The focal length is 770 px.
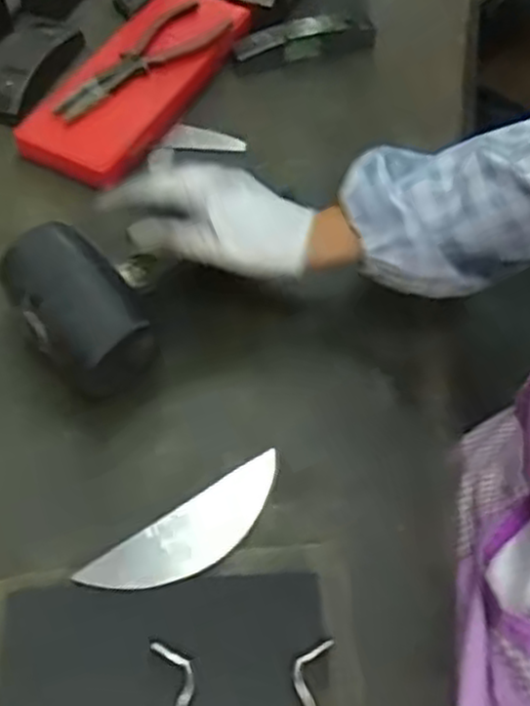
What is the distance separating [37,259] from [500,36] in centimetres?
101.0

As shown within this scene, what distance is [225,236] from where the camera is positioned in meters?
0.50

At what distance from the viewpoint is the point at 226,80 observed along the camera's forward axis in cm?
70.9

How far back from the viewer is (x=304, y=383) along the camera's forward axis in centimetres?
55.0

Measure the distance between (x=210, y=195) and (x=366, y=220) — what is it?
102mm

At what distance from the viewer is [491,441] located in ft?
1.79

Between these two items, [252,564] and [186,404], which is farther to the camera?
[186,404]

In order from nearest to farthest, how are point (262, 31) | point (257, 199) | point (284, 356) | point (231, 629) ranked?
point (231, 629), point (257, 199), point (284, 356), point (262, 31)

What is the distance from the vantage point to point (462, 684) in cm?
43.8

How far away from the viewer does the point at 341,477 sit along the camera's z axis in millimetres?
514

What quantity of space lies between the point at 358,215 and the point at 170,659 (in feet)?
0.92

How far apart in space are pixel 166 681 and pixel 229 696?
0.03m

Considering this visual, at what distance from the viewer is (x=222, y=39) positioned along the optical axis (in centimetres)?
70.0

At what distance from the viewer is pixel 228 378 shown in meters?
0.54

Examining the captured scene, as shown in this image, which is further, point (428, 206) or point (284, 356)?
point (284, 356)

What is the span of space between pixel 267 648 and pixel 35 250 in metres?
0.29

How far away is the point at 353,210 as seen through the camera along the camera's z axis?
1.622 feet

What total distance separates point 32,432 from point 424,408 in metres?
0.27

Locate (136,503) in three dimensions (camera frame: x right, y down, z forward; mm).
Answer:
(-81, 93, 487)

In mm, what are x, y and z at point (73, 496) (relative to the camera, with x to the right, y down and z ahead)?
(-121, 90, 490)

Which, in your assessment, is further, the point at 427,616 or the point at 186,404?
the point at 186,404

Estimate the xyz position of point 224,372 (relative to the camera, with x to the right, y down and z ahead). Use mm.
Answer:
(-29, 13, 546)

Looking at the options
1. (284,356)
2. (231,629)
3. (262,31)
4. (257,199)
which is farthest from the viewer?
(262,31)
